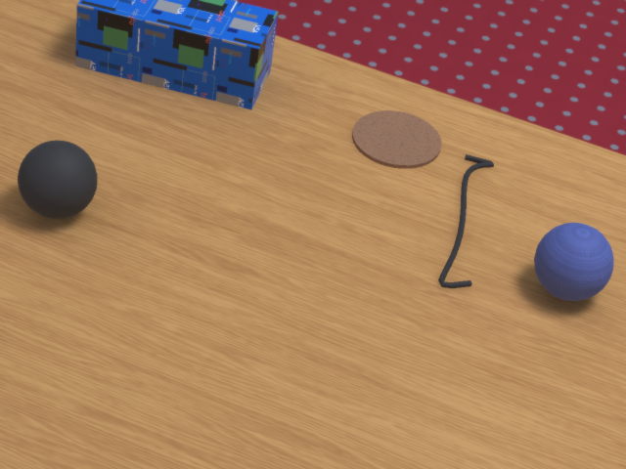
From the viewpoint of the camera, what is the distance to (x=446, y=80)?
274.0cm

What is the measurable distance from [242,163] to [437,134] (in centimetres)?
19.9

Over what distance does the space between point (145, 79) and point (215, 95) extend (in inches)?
2.79

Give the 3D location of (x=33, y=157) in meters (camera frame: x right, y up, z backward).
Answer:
(-0.232, 0.064, -1.227)

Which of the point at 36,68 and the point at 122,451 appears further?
the point at 36,68

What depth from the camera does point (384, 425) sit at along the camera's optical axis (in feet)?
3.707

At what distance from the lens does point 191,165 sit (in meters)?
1.341

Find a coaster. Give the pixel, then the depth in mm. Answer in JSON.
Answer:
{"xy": [396, 139], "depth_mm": 1404}

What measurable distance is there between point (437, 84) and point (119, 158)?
4.803 feet

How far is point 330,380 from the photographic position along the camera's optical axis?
1.159 meters

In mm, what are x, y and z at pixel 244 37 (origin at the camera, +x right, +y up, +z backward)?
(-65, 184, -1381)

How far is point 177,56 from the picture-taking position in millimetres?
1398

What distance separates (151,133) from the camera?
1370 mm

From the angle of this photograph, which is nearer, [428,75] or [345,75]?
[345,75]

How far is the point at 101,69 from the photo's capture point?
1.430 meters

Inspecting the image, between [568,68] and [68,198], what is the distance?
176.5 cm

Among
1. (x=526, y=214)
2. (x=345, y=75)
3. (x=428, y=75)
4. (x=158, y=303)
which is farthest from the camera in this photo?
(x=428, y=75)

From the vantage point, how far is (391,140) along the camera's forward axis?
4.600ft
